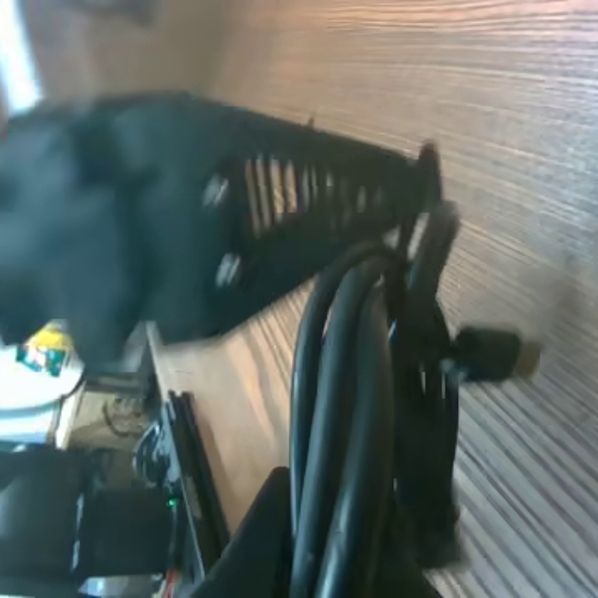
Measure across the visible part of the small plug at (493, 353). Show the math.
True span ≈ 1.3 cm
Edge pixels: (491, 380), (496, 329)
Span in the image = √((496 − 491)² + (380 − 329)²) = 51 px
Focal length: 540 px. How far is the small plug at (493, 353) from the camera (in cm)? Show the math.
Distance = focal length × true span / span in the image = 540 × 1.3 / 51 = 13.8 cm
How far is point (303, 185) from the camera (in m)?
0.142
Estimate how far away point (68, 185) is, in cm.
13.1
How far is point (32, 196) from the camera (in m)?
0.133
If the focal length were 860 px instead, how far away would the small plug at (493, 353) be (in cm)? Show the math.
Distance = focal length × true span / span in the image = 860 × 1.3 / 51 = 21.9 cm
